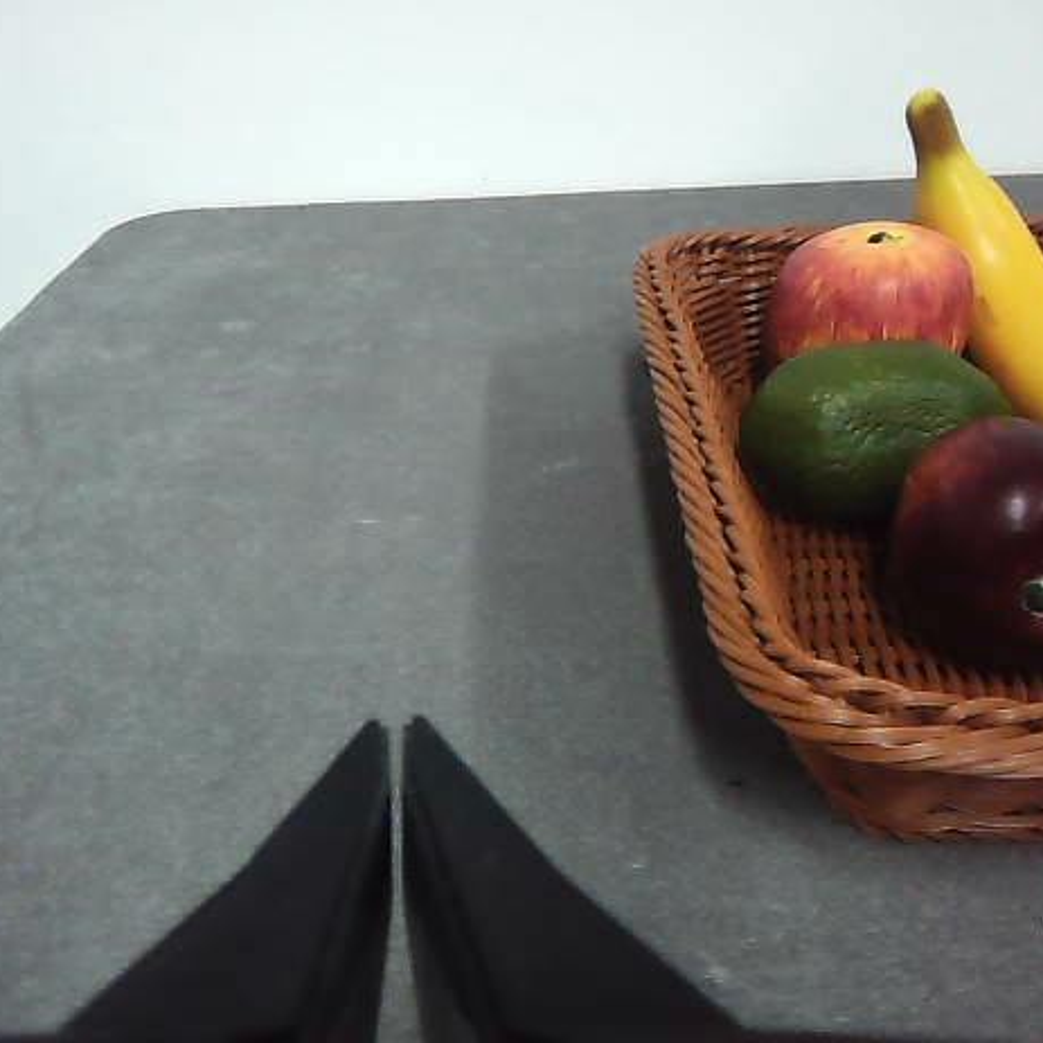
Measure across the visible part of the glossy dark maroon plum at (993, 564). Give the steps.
Real span: about 6.5 cm
Endpoints: (993, 417), (993, 665)
Span in pixels = 665 - 417 = 248 px
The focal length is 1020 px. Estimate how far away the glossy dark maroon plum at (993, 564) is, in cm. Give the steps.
Depth = focal length * real span / span in pixels = 1020 * 6.5 / 248 = 26.7 cm
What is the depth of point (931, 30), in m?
0.635
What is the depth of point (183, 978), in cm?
7.3
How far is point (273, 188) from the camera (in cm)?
71.8
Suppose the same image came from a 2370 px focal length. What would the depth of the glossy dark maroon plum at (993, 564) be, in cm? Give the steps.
Depth = focal length * real span / span in pixels = 2370 * 6.5 / 248 = 62.1 cm
